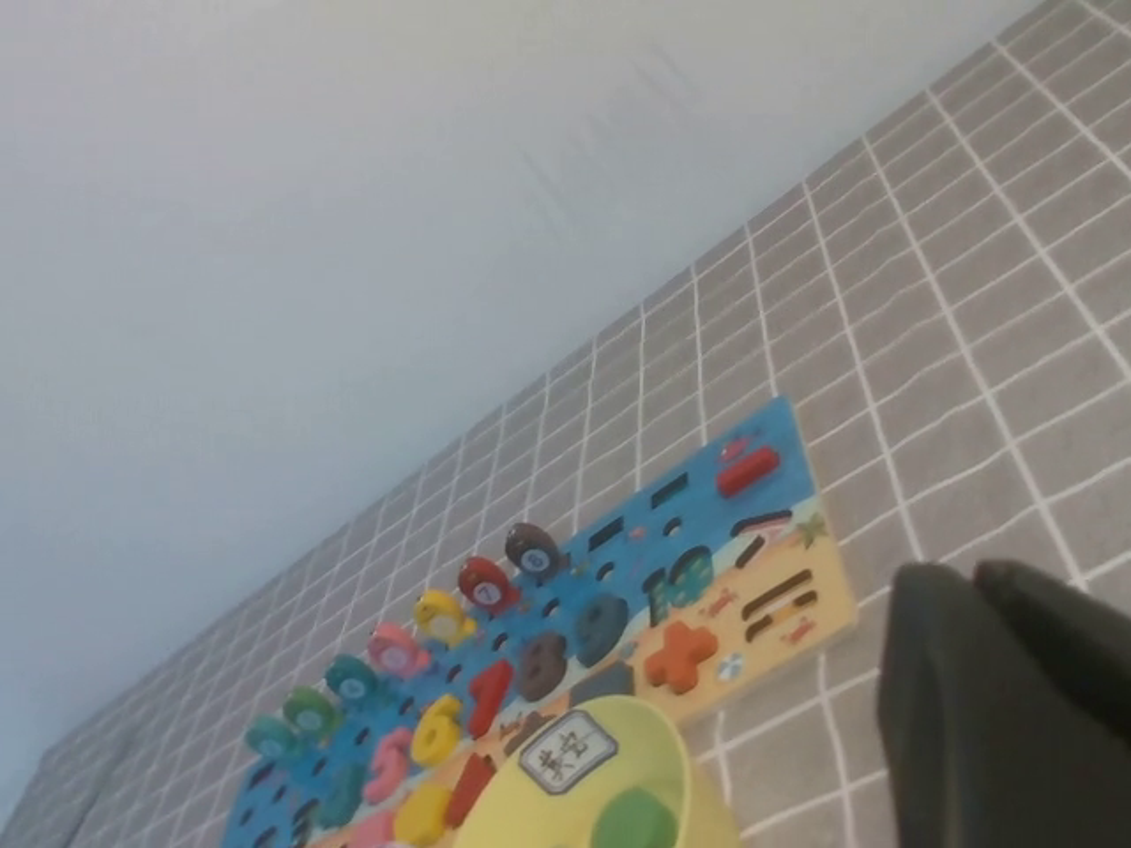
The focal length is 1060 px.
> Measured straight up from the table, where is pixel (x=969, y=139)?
0.0 centimeters
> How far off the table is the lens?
26.8 centimeters
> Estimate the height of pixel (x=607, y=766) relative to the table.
2.0 centimeters
